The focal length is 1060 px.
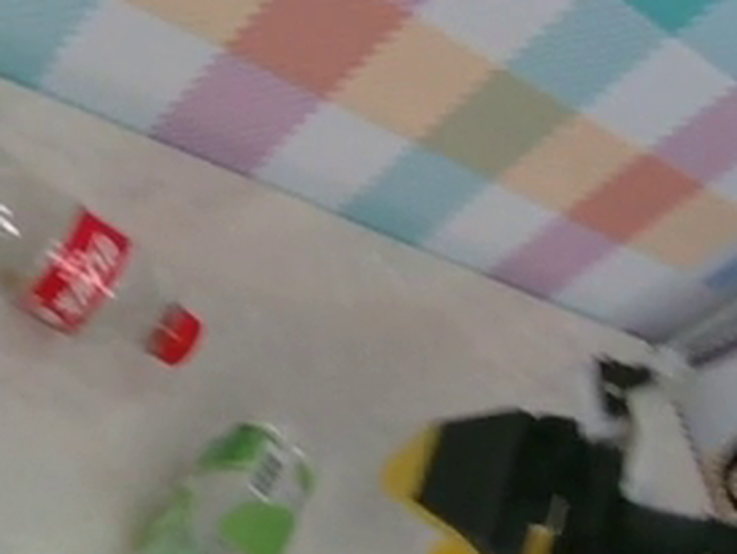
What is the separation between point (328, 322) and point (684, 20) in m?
0.323

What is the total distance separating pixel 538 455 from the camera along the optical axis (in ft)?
1.424

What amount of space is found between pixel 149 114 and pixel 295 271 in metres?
0.146

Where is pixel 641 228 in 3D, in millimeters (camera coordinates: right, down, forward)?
(236, -43, 938)

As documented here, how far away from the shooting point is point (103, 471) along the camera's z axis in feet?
1.751

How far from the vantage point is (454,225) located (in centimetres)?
87.8

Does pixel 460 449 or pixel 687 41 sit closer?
pixel 460 449

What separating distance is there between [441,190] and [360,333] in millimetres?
154

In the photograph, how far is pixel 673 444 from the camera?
98.6 centimetres

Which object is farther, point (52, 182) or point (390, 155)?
point (390, 155)

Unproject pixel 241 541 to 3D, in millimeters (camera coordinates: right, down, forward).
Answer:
(-59, 123, 494)

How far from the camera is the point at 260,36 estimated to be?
2.210 feet

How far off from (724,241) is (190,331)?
0.590m

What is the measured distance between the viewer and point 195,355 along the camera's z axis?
624mm

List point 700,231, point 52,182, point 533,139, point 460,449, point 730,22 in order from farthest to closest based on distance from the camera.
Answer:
point 700,231 → point 533,139 → point 730,22 → point 52,182 → point 460,449

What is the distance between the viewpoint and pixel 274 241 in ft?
2.418

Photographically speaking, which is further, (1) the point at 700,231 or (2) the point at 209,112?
(1) the point at 700,231

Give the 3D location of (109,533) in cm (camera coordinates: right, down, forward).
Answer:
(-12.7, 12.5, 51.5)

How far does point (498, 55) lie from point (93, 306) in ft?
1.141

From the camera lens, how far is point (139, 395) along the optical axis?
1.893 feet

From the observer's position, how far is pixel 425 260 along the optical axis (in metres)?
0.863

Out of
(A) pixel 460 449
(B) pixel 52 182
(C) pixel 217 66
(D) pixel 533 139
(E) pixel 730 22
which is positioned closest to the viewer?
(A) pixel 460 449

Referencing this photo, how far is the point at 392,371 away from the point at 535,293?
0.912 ft
